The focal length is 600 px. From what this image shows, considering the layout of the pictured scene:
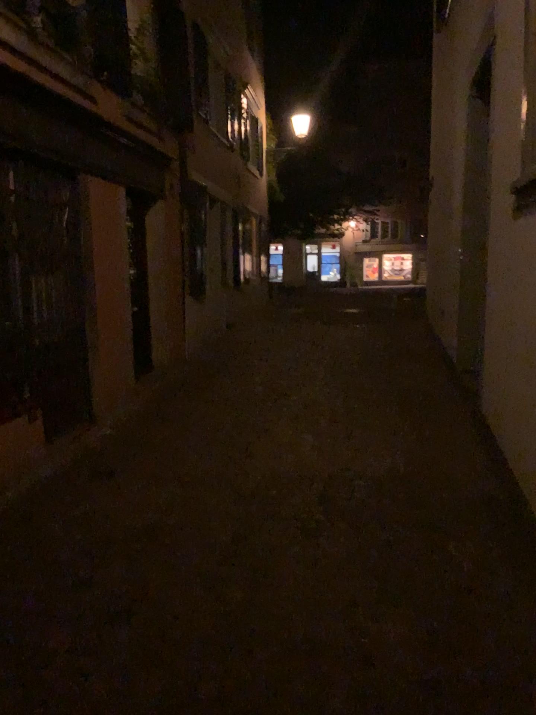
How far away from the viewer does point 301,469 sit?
13.8 ft

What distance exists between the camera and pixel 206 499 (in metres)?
3.78

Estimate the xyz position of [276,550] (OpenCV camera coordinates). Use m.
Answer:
(0.05, 1.05, 3.15)

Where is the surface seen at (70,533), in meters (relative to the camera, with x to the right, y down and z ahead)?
(-1.10, 1.03, 3.35)

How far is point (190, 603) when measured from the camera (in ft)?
8.92

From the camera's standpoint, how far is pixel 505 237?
13.0ft

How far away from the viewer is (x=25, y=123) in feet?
13.2

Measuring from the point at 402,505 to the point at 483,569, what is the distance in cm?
77

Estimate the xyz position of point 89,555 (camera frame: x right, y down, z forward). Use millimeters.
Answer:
(-924, 1072, 3125)

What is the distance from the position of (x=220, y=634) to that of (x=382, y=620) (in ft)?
2.23

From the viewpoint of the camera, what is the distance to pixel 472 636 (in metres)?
2.38

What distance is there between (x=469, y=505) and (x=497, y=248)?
1.77 m

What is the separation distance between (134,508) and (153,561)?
2.09ft

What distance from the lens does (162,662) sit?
2348mm

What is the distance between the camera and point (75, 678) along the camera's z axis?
226cm

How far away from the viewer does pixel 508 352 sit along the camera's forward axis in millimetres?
3830

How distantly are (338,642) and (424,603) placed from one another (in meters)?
0.46
